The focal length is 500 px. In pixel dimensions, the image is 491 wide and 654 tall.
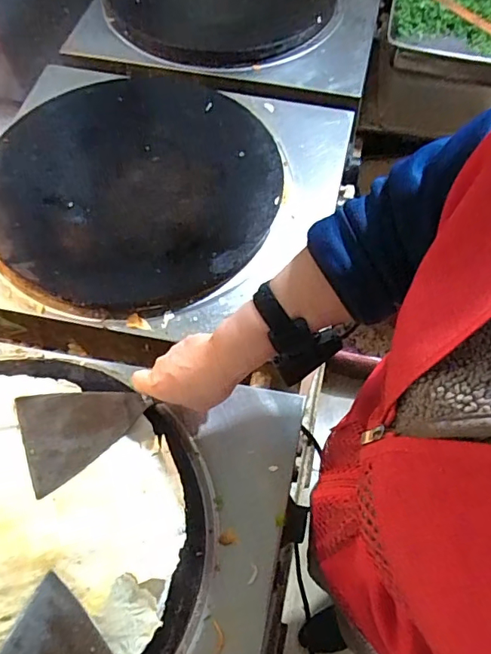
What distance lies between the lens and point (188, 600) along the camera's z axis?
0.441 meters

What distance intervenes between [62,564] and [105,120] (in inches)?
23.23

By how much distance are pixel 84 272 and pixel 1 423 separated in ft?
0.660

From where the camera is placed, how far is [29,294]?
2.051 feet

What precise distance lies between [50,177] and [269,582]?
57.0 centimetres

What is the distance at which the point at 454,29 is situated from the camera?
91.4 cm

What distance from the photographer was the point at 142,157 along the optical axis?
28.13 inches

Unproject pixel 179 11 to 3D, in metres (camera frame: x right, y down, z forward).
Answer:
(-0.103, -0.511, 0.877)

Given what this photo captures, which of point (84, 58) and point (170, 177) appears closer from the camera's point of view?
point (170, 177)

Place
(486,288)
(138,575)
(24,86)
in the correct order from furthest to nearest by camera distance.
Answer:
(24,86) > (138,575) > (486,288)

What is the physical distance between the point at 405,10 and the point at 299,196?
0.484 m

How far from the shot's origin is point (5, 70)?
0.976 meters

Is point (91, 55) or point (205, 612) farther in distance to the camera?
point (91, 55)

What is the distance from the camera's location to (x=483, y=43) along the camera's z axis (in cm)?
88.6

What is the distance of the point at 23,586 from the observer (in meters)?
0.427

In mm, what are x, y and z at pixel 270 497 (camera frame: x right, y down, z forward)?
(27, 181, 511)

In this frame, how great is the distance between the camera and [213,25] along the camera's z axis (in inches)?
32.95

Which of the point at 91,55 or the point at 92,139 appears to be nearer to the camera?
the point at 92,139

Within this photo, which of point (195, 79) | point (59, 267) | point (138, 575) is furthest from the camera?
point (195, 79)

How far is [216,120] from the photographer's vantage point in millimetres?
754

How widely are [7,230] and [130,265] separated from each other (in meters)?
0.159

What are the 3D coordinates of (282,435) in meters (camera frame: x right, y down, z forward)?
(0.042, 0.122, 0.545)

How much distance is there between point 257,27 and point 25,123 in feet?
1.282
